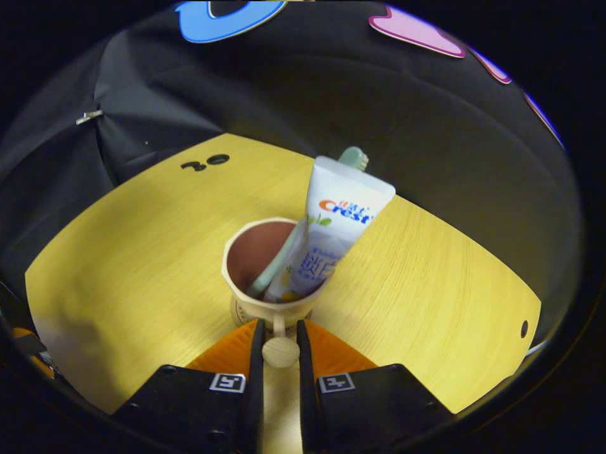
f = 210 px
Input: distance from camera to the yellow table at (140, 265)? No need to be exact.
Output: Roughly 216 millimetres.
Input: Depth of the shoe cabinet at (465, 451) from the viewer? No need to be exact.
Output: Shoe cabinet not found.
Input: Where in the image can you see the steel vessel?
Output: No steel vessel in this image.
